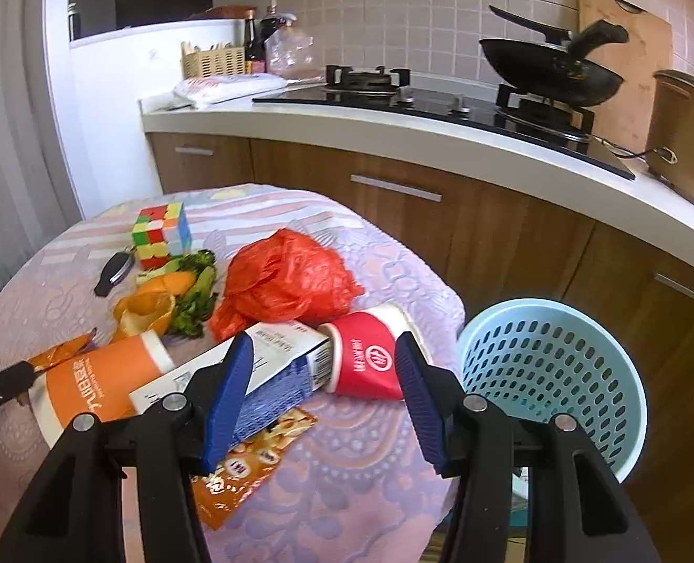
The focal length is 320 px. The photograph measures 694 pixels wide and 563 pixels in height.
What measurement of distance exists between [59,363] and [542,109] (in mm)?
807

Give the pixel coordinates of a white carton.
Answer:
[279,347]

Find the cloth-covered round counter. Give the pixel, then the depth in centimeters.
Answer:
(380, 247), 37.5 centimeters

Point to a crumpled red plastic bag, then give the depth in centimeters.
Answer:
(286, 279), 23.8 centimeters

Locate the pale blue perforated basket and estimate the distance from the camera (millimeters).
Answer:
[559, 373], 395 millimeters

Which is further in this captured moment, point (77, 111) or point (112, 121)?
point (112, 121)

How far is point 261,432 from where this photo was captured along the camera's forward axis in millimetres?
189

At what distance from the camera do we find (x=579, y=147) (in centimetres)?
39.7

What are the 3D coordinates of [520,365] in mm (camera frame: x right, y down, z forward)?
(264, 130, 430)

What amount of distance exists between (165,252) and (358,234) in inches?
8.88

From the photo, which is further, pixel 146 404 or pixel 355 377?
pixel 355 377

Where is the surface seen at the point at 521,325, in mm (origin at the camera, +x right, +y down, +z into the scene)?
(235, 61, 389)

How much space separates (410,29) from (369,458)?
1040 millimetres

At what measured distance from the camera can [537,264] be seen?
0.421 m

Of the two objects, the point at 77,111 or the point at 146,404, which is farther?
the point at 77,111

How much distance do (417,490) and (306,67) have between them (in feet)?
3.697

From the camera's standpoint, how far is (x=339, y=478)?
18.3 cm

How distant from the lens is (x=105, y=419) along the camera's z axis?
15.4cm

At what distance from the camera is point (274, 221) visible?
0.406 m

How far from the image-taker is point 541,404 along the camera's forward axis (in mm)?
431

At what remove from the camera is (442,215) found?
1.507 feet

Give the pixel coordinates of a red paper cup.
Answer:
(370, 357)
